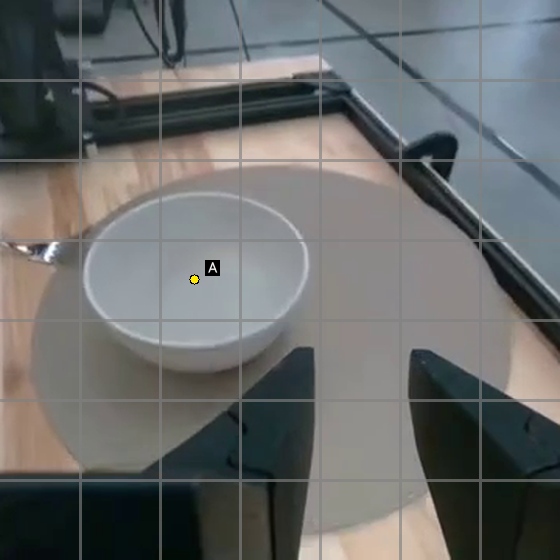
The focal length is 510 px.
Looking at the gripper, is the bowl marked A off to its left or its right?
Left
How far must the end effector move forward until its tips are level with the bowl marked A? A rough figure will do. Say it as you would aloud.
Thirty centimetres
